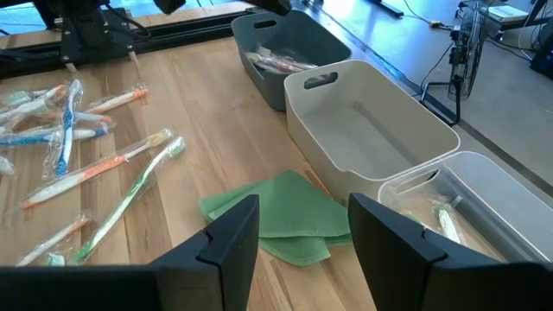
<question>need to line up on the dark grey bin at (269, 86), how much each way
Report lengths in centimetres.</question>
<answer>Aiming the tool tip at the dark grey bin at (269, 86) without moving forward requires 3.0 cm to the left and 0.6 cm up.</answer>
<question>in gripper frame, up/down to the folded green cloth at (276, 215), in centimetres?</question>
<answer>The up/down move of the end effector in its own frame that lines it up with the folded green cloth at (276, 215) is 11.7 cm down.</answer>
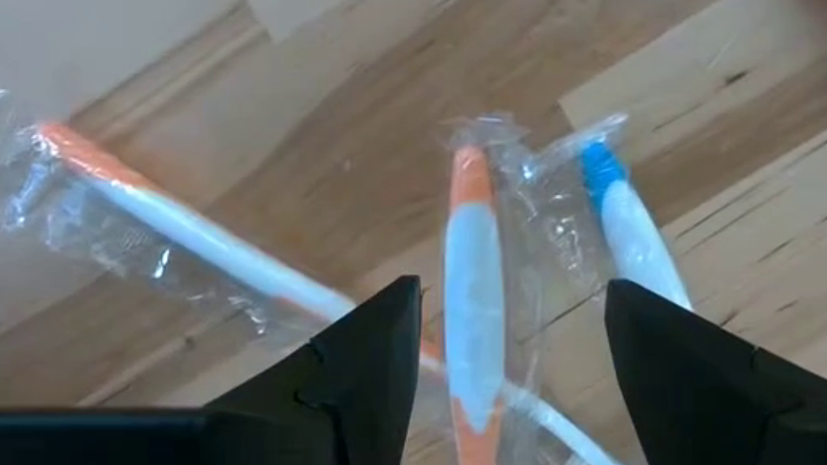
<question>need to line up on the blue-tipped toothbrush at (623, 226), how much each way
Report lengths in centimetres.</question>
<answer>Aiming the tool tip at the blue-tipped toothbrush at (623, 226) without moving forward requires 2.9 cm to the right and 0.9 cm up.</answer>
